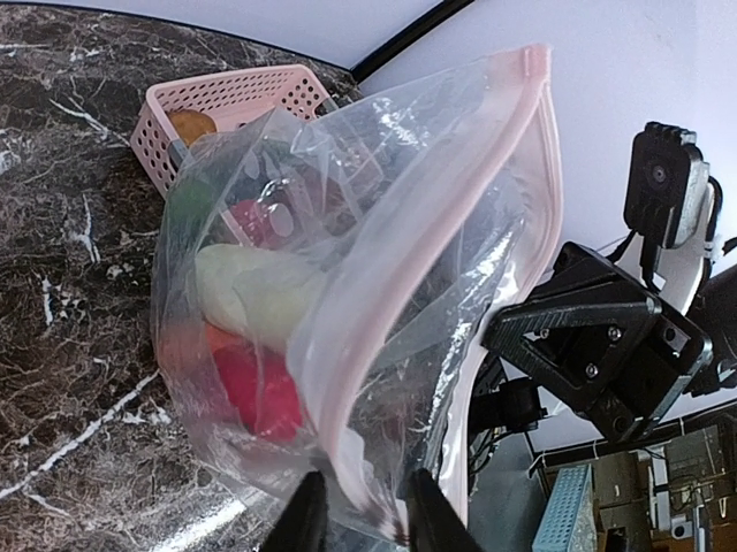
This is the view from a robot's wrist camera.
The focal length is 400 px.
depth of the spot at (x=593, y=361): 158 millimeters
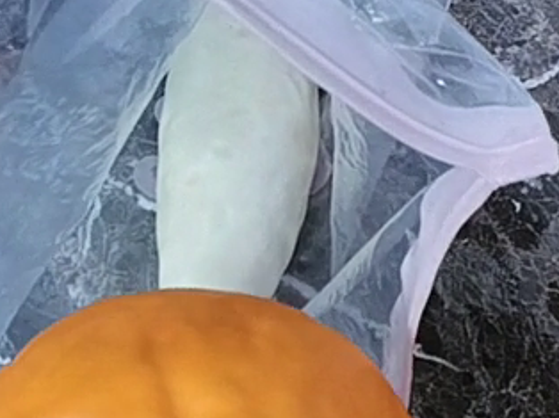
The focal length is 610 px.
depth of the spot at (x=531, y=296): 248 millimeters
